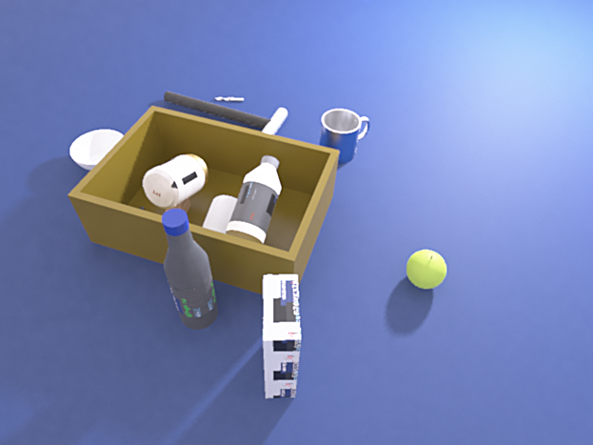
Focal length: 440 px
[request] which is deeper the bottle at 256,202 or the bowl at 93,147
[reply] the bowl
[request] Estimate depth: the box at 281,334. Answer in cm.
[reply] 48.7 cm
[request] From the camera's point of view, which is nearer: point 252,23 or the mug at 339,138?
[reply] the mug at 339,138
